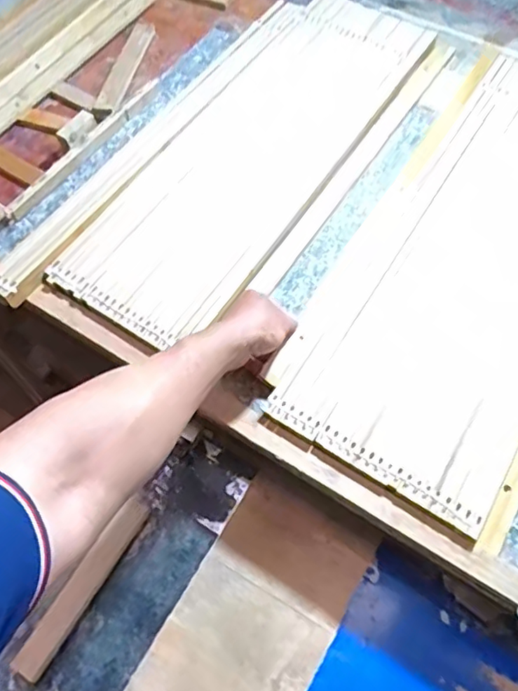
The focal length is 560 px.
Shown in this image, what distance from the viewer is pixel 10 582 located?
0.882 ft

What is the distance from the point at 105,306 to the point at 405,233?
0.387m

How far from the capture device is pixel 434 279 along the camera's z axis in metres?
0.680

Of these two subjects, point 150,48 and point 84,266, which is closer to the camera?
point 84,266

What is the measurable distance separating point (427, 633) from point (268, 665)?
17.8cm

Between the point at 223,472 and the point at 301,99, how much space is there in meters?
0.568

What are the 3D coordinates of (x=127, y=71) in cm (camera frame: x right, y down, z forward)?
(-21.7, -45.1, 93.0)

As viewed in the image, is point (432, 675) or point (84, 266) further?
point (84, 266)

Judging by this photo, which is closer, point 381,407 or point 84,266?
point 381,407

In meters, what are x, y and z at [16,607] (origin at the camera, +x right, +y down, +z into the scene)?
(-0.121, 0.131, 0.278)

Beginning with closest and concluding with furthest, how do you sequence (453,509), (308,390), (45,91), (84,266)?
1. (453,509)
2. (308,390)
3. (84,266)
4. (45,91)

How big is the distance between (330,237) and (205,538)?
417mm

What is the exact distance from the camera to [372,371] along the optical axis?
2.046 feet

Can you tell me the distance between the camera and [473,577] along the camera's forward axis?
53.3 cm

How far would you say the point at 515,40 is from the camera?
93.4 cm

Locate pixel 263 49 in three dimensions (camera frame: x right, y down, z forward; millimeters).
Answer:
(8, -474, 905)

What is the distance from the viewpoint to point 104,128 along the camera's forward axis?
838 millimetres

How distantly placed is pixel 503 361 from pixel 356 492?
0.223 metres

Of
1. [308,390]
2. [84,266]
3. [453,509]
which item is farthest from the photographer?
[84,266]

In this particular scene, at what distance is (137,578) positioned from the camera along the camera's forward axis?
638 mm

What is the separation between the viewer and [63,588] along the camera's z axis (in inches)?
24.27

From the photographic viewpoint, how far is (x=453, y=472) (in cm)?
56.8

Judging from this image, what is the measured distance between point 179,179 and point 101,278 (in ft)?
0.600
